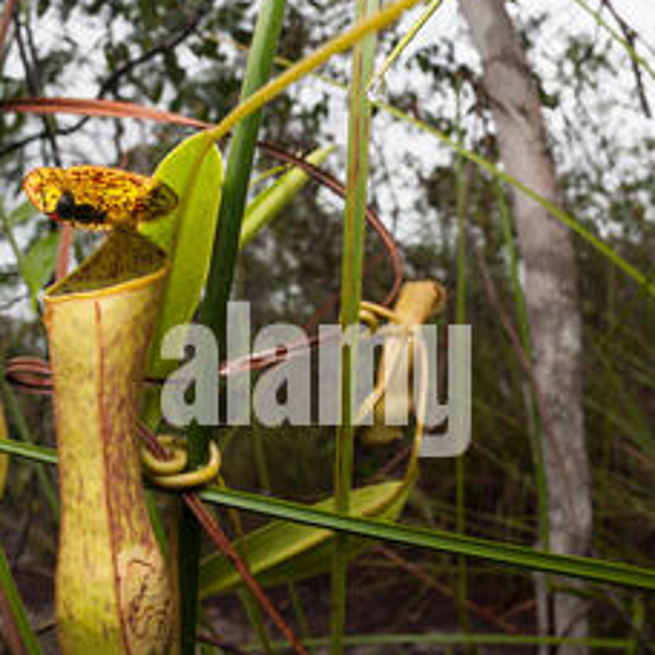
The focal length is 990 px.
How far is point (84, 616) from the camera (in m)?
0.28
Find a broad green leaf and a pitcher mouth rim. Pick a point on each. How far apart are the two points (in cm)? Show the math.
Broad green leaf: at (185, 234), depth ≈ 31.0 cm
Pitcher mouth rim: at (107, 288), depth ≈ 30.6 cm
Gap across the image ≈ 2.9 cm
Depth gap = 31.0 − 30.6 = 0.4 cm
Straight-line distance = √(gap across the image² + depth gap²) = √(2.9² + 0.4²) = 2.9 cm
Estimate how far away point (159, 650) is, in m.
0.28
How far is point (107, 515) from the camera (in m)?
0.29
